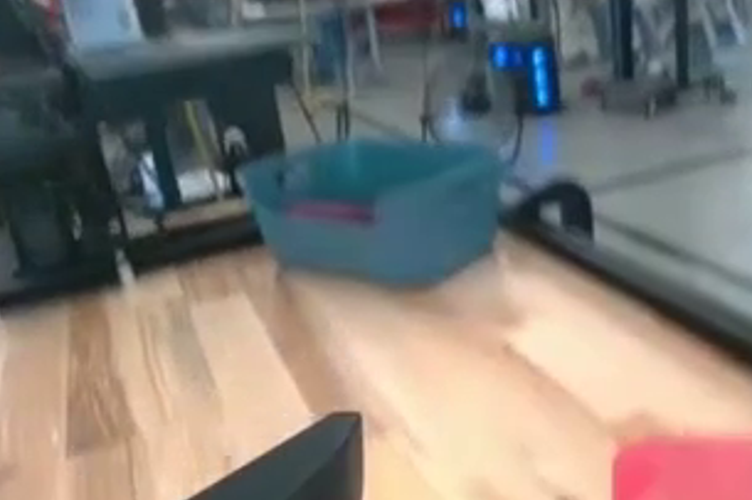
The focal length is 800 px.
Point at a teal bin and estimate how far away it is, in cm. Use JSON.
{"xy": [403, 232], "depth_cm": 58.5}
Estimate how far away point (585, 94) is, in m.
5.58
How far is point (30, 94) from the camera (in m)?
0.63
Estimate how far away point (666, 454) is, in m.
0.28
